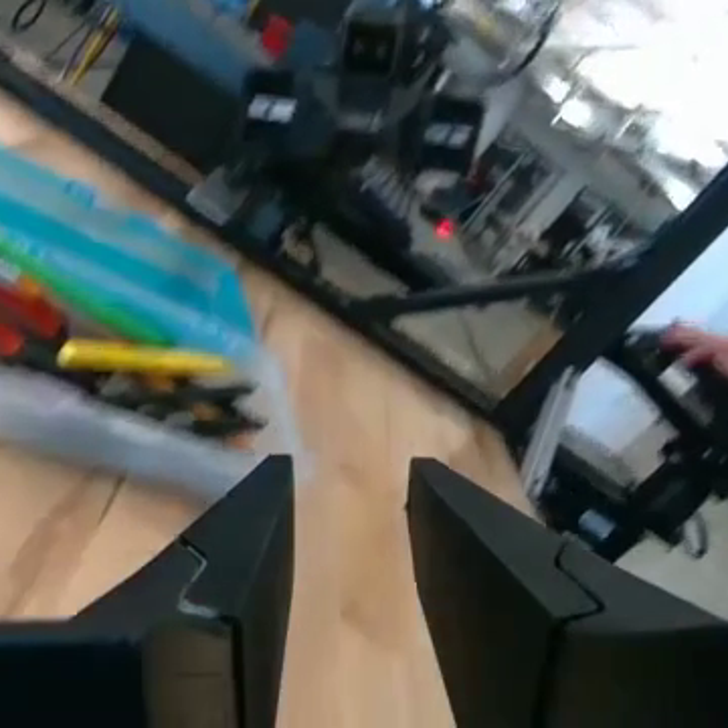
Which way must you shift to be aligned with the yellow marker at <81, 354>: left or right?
The answer is left.
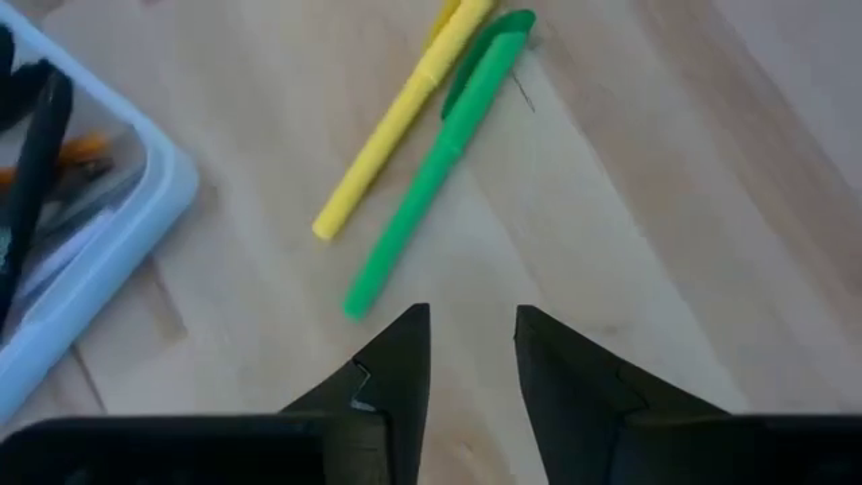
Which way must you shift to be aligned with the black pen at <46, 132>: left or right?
The answer is left.
